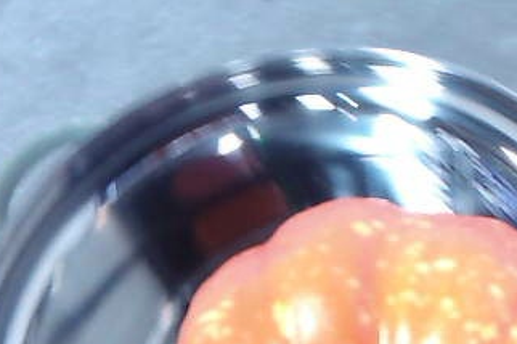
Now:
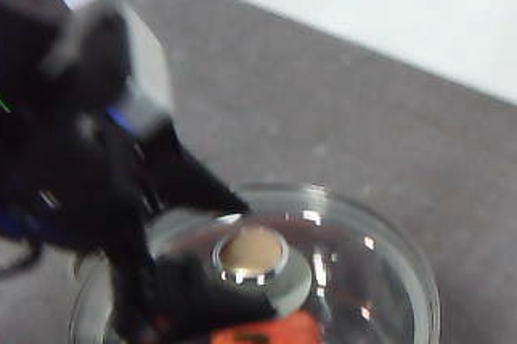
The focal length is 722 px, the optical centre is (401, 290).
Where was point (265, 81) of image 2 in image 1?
out of view
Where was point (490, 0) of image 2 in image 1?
out of view
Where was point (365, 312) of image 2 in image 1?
hidden
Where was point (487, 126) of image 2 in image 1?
out of view
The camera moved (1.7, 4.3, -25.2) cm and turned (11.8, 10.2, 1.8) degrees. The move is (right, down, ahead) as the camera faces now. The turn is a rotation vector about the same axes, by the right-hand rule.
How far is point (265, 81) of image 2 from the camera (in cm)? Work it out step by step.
Match in image 1: out of view, so can't triangulate
Depth by eye ≈ 87.4 cm
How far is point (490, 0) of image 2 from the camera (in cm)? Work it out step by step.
Match in image 1: out of view, so can't triangulate
Depth by eye ≈ 80.6 cm
